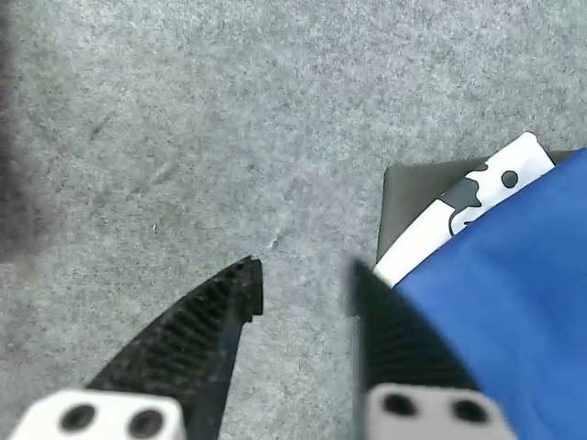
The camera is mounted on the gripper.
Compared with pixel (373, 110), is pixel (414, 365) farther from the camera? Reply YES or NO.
NO
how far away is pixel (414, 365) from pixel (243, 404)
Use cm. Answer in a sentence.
The straight-line distance between pixel (243, 404) and pixel (414, 365) is 22.3 cm.
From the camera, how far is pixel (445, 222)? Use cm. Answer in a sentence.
From where the picture was taken, pixel (445, 222) is about 24.4 cm away.
